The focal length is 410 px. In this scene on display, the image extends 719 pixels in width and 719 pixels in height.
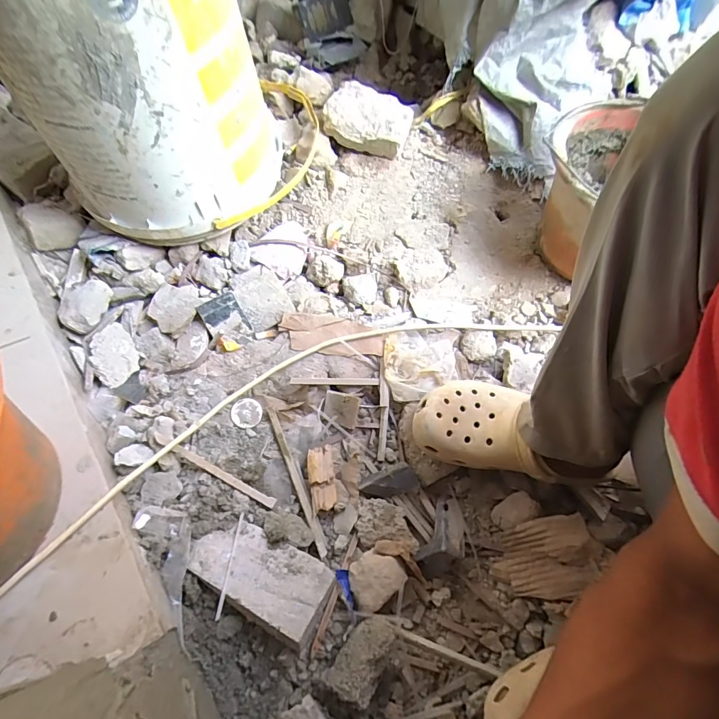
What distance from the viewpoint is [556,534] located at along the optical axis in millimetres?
455

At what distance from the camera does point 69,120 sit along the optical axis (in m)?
0.441

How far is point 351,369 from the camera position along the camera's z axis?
1.855 ft

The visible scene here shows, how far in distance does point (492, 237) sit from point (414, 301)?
0.177 meters

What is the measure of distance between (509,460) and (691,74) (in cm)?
37.2

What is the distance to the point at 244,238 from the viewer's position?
642 mm

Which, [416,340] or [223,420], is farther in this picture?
[416,340]

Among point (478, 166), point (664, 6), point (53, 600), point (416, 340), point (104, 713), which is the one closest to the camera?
point (104, 713)

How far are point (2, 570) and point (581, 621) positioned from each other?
45.6cm

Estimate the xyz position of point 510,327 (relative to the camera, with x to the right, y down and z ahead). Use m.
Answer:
(0.213, -0.045, 0.583)

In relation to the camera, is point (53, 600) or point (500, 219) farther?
point (500, 219)

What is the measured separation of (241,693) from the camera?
423 millimetres

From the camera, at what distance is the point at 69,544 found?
1.300 feet

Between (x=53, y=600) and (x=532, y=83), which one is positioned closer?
(x=53, y=600)

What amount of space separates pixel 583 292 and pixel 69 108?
527mm

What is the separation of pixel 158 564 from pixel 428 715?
32.2 cm

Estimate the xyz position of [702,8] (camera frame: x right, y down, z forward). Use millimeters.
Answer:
(747, -764, 898)

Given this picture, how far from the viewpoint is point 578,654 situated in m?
0.264

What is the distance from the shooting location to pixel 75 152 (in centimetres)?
48.3

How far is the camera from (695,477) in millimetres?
211

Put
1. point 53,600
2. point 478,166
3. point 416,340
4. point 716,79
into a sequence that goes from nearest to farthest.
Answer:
point 716,79 → point 53,600 → point 416,340 → point 478,166

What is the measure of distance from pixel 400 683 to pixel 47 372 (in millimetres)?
519

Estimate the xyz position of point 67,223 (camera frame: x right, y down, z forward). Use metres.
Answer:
(-0.443, -0.206, 0.625)
